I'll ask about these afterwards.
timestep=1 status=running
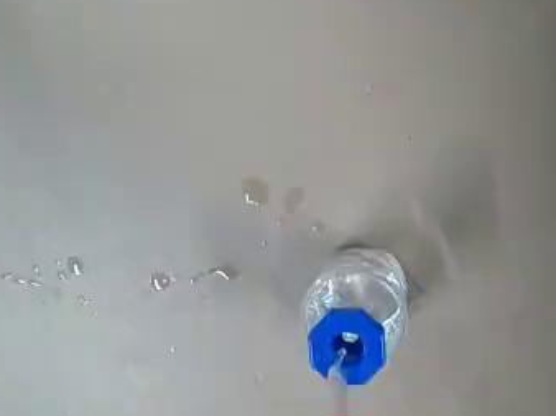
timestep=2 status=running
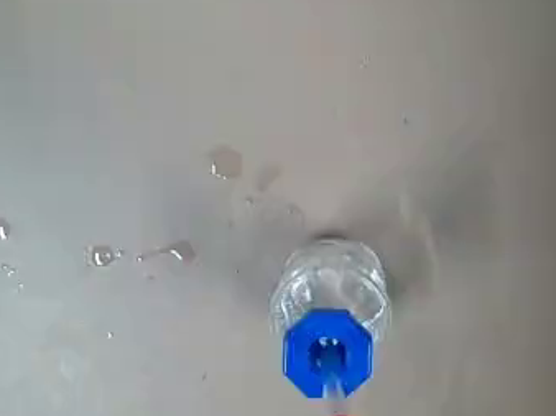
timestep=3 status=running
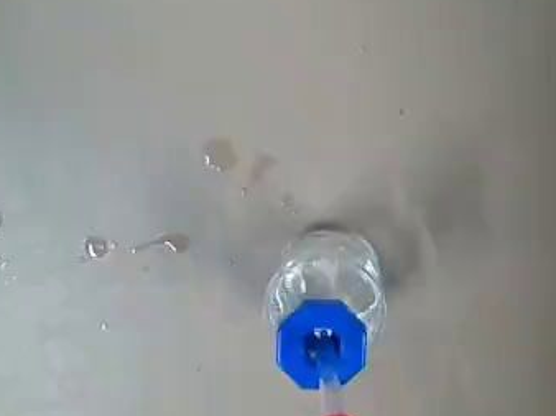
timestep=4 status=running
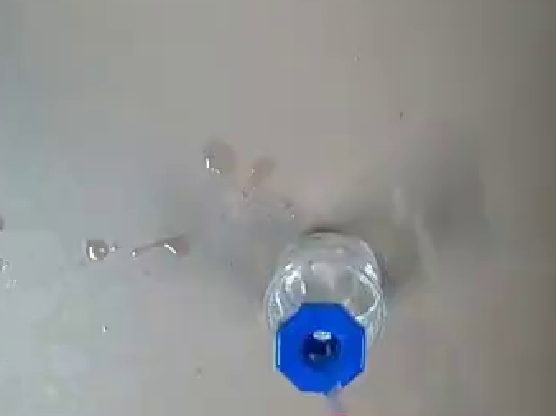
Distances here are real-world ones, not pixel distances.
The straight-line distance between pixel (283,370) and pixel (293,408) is 12.8cm.
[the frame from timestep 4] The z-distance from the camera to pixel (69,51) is 34.5cm.
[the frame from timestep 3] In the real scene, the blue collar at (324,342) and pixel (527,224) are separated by 14.9cm, point to point.
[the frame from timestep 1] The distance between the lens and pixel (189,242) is 40.3cm.
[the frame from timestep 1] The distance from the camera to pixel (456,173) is 36.4cm.
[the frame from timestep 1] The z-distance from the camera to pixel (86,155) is 40.9cm.
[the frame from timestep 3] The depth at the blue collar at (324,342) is 24.5cm.
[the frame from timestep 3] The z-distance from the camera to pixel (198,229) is 35.0cm.
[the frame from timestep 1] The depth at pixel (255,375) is 40.7cm.
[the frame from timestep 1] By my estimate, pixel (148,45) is 39.2cm from the camera.
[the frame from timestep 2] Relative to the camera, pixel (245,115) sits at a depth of 33.9cm.
